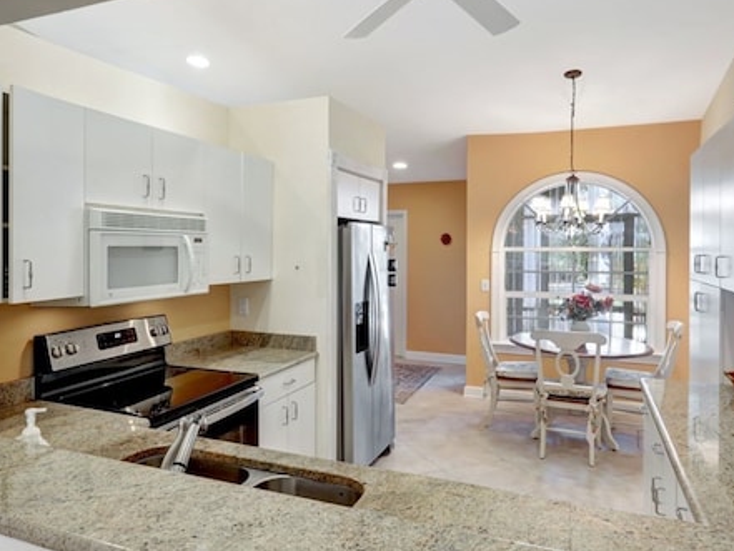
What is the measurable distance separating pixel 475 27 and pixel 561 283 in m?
3.35

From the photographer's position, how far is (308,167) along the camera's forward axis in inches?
130

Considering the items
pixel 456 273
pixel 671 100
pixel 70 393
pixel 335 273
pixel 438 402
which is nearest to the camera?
pixel 70 393

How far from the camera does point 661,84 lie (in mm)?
3971

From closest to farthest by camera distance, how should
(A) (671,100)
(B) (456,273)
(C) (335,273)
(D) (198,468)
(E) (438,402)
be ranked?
1. (D) (198,468)
2. (C) (335,273)
3. (A) (671,100)
4. (E) (438,402)
5. (B) (456,273)

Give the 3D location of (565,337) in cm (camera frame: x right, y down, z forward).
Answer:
(145, 45, 401)

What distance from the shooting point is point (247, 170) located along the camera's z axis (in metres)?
3.13

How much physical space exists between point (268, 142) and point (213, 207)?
2.47ft

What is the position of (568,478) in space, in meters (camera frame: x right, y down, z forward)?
(1.36, 1.38, 3.75)

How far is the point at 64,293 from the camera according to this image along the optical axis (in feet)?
6.53

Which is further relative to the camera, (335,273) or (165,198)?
(335,273)

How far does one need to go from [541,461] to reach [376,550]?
358 centimetres

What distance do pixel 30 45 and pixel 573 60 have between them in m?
3.15

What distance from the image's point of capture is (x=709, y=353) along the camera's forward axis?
2668 mm

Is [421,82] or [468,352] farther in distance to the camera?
[468,352]

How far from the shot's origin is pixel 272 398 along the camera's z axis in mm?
2860

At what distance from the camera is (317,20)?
2844mm

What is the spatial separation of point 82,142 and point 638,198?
488 centimetres

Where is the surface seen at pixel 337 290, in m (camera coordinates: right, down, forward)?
(-0.20, 0.09, 3.38)

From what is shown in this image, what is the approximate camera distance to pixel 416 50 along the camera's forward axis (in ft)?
10.7

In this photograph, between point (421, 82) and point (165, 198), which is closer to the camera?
point (165, 198)

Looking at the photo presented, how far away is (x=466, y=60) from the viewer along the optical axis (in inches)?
136

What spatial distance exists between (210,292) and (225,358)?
47cm
